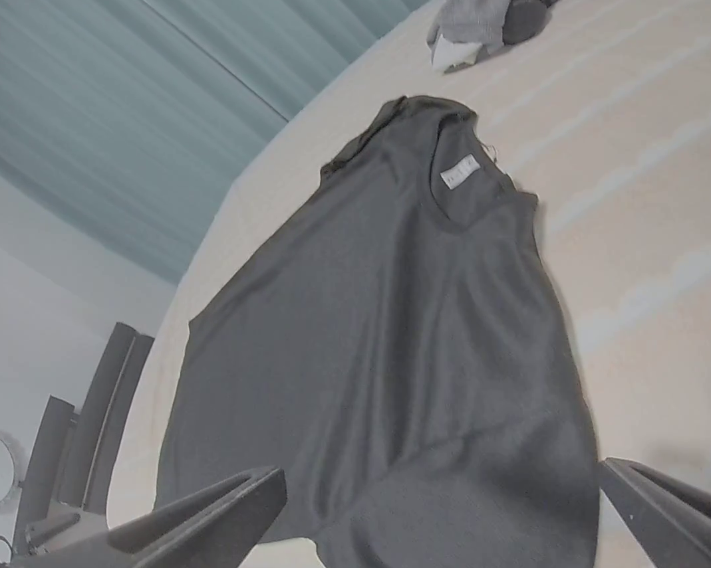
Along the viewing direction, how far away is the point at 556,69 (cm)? Looks like 24.9 centimeters.
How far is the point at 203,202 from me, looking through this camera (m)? Around 2.074 meters.
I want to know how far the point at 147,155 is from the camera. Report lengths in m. It's roughly 1.833 meters from the lens.
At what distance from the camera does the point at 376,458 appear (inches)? 6.9 inches or so.
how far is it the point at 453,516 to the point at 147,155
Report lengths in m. ~2.271 meters
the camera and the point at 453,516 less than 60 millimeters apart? nope
